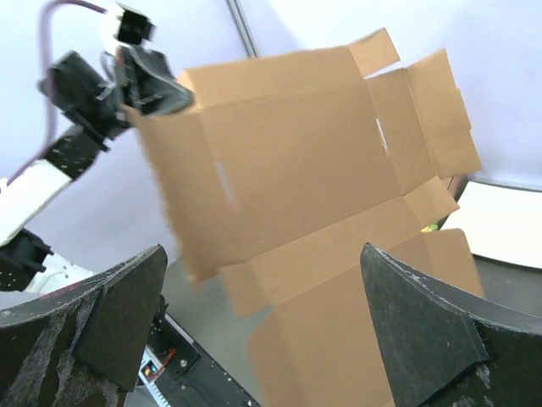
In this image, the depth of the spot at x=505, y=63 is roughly 658 millimeters.
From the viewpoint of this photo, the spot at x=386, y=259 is 124 millimeters away.
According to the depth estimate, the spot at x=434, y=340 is 85 millimeters from the camera.
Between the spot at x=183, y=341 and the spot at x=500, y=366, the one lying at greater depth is the spot at x=183, y=341.
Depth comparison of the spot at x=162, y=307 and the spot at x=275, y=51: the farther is the spot at x=275, y=51.
